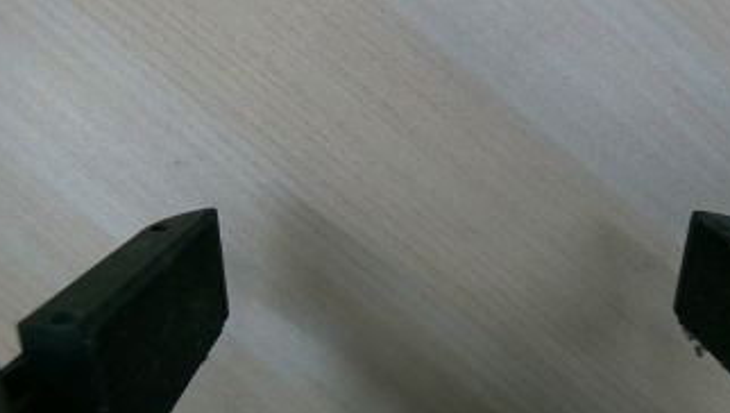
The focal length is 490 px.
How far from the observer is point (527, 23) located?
4.17 inches

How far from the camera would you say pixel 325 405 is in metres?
0.115

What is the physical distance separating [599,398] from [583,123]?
6.2 centimetres

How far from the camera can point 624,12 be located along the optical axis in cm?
10.3

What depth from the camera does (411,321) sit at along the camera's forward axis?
11.2 centimetres

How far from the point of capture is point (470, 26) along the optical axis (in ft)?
0.353

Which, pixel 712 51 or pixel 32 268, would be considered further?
pixel 32 268

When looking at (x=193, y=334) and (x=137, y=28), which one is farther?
(x=137, y=28)

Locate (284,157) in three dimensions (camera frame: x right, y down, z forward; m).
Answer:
(-0.018, -0.011, 0.114)

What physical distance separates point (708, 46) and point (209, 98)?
112mm

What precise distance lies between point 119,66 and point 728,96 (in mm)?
138

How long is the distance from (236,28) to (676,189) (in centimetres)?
10.5

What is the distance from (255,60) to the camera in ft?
0.375

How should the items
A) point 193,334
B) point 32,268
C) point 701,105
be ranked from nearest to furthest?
point 193,334, point 701,105, point 32,268

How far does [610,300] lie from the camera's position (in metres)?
0.106

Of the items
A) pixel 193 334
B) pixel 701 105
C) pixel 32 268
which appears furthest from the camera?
pixel 32 268

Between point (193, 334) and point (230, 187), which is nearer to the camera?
point (193, 334)

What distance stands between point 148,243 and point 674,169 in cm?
10.5

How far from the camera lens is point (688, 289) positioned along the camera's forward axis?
0.270 feet

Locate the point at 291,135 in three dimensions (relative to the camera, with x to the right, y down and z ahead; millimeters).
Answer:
(-16, -16, 114)

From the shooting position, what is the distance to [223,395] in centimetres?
11.8

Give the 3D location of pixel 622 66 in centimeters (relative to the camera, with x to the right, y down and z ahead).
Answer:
(5.7, -3.1, 10.4)

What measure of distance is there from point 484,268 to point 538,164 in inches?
1.04
